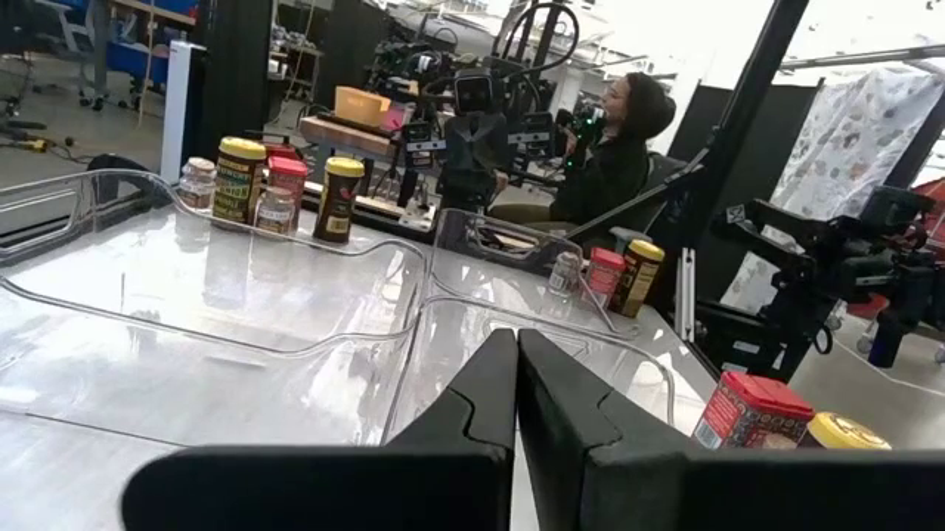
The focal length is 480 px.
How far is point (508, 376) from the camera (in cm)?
7.9
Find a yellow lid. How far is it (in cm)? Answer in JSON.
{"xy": [834, 429], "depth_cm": 29.8}
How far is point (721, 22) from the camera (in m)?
3.741
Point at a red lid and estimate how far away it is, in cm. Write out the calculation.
Location: (765, 393)
Opposite edges: (725, 384), (809, 405)
Span in the image = √((809 − 725)² + (405 − 384)²) = 87 px
Real span ≈ 7.0 cm
Distance = focal length × real span / span in the image = 480 × 7.0 / 87 = 38.6 cm
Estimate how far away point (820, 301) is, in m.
0.857
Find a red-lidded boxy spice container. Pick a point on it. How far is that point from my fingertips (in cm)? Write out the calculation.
Where the fingertips would meet: at (519, 353), depth ≈ 11.0 cm
Red-lidded boxy spice container: at (606, 270), depth ≈ 66.8 cm
Forward = object depth − fingertip depth = 66.8 − 11.0 = 55.8 cm
Right of the fingertips ≈ 17.2 cm
Down from the fingertips ≈ -1.8 cm
Total distance = √(forward² + right² + down²) = √(55.8² + 17.2² + (-1.8)²) = 58.4 cm
